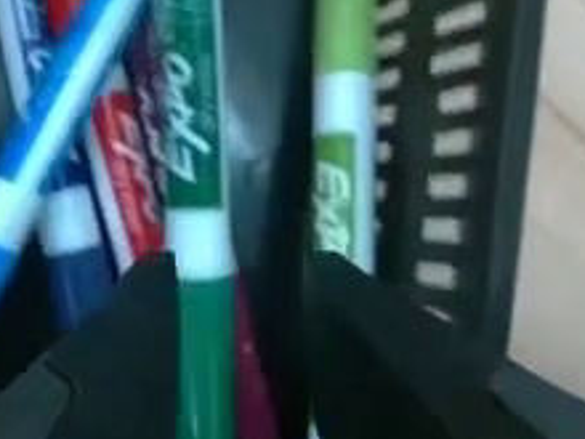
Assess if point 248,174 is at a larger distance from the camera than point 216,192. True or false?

true

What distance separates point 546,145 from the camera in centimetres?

Roughly 18.9 centimeters from the viewpoint.

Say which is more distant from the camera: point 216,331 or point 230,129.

Point 230,129 is deeper.

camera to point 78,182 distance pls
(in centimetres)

Looks like 15.3 centimeters.

